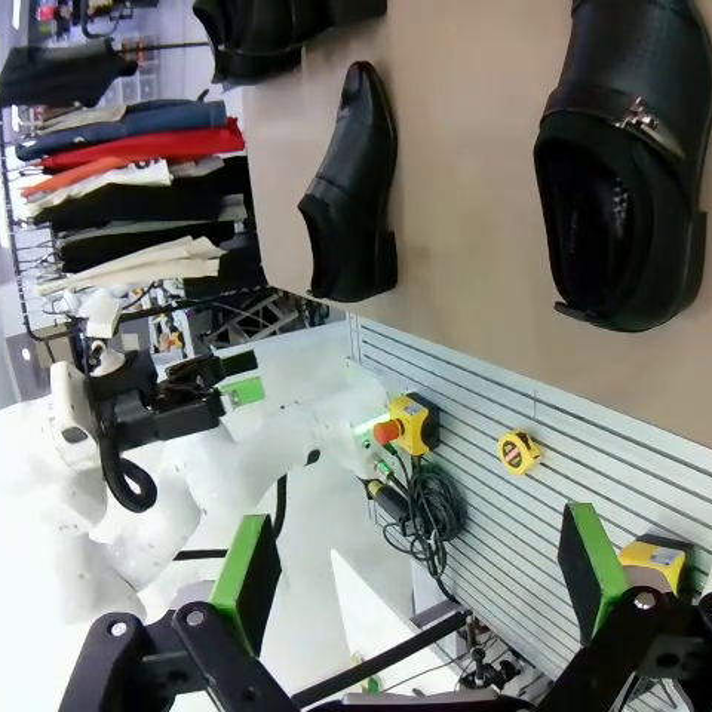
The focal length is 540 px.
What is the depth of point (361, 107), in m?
0.53
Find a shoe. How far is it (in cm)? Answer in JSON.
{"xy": [622, 144], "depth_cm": 25.1}
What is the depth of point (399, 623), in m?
0.99
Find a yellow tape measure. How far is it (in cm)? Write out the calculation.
Pixel: (519, 453)
Edge pixels: (506, 435), (530, 467)
Size in pixels = √((530 - 506)² + (467 - 435)²) = 40 px
True size ≈ 5.6 cm
Depth = focal length · true size / size in pixels = 540 · 5.6 / 40 = 75.6 cm
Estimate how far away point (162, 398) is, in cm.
48.5
